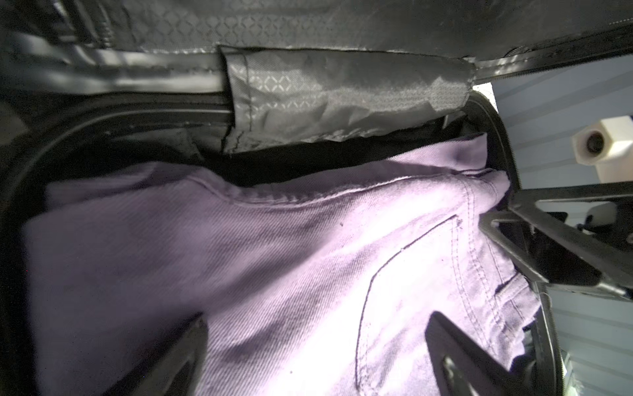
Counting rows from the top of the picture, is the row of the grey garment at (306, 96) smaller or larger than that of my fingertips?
Smaller.
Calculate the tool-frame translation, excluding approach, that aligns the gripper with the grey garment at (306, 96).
Left: 0.4 centimeters / up: 8.0 centimeters.
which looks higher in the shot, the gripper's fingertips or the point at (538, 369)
The gripper's fingertips.
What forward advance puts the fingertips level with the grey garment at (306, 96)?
Approximately 6.5 centimeters.
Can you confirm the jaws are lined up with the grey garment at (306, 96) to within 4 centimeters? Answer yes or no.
No.
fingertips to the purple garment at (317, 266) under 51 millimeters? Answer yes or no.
Yes.
